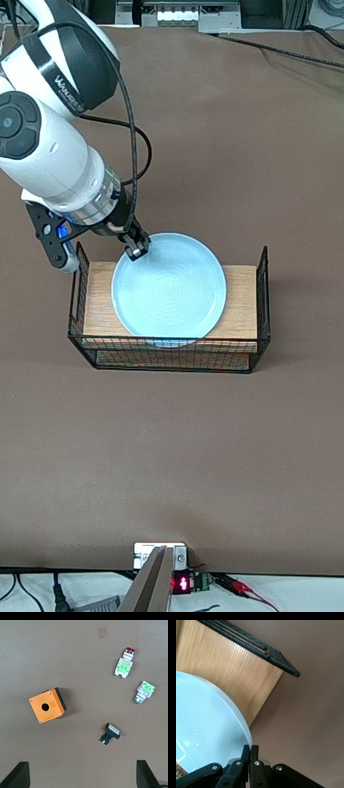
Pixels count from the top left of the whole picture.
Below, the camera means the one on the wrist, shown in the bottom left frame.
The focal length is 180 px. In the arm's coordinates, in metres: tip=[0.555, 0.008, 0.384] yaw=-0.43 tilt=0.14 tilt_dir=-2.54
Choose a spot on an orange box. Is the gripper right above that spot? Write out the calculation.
Orange box: pixel (46, 705)
Where the gripper would land: (101, 689)
Offset right in the picture ≈ -0.155 m
Offset up in the picture ≈ -0.037 m
Picture right, in the arm's axes = (cos(yaw), sin(yaw)) = (cos(-0.43), sin(-0.43)) = (0.909, -0.417)
Picture up, in the arm's axes = (-sin(yaw), cos(yaw)) = (0.417, 0.909)
Move = offset right × picture right + offset up × picture up = -0.155 × (0.909, -0.417) + (-0.037) × (0.417, 0.909) = (-0.156, 0.031) m
New position = tip + move = (0.555, 0.008) + (-0.156, 0.031) = (0.399, 0.039) m
Length of the move = √((-0.156)² + 0.031²) = 0.159 m
Lined up (within 0.02 m)? 0.159 ≥ 0.02, so no
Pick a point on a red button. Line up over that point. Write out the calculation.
Red button: pixel (124, 664)
Where the gripper would land: (101, 689)
Offset right in the picture ≈ 0.067 m
Offset up in the picture ≈ 0.076 m
Picture right, in the arm's axes = (cos(yaw), sin(yaw)) = (cos(-0.43), sin(-0.43)) = (0.909, -0.417)
Picture up, in the arm's axes = (-sin(yaw), cos(yaw)) = (0.417, 0.909)
Move = offset right × picture right + offset up × picture up = 0.067 × (0.909, -0.417) + 0.076 × (0.417, 0.909) = (0.093, 0.041) m
New position = tip + move = (0.555, 0.008) + (0.093, 0.041) = (0.648, 0.049) m
Length of the move = √(0.093² + 0.041²) = 0.102 m
Lined up before moving (within 0.02 m)? 0.102 ≥ 0.02, so no
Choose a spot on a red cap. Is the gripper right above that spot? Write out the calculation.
Red cap: pixel (130, 650)
Where the gripper would land: (101, 689)
Offset right in the picture ≈ 0.083 m
Offset up in the picture ≈ 0.114 m
Picture right, in the arm's axes = (cos(yaw), sin(yaw)) = (cos(-0.43), sin(-0.43)) = (0.909, -0.417)
Picture up, in the arm's axes = (-sin(yaw), cos(yaw)) = (0.417, 0.909)
Move = offset right × picture right + offset up × picture up = 0.083 × (0.909, -0.417) + 0.114 × (0.417, 0.909) = (0.123, 0.069) m
New position = tip + move = (0.555, 0.008) + (0.123, 0.069) = (0.678, 0.077) m
Length of the move = √(0.123² + 0.069²) = 0.141 m
Lined up (within 0.02 m)? 0.141 ≥ 0.02, so no
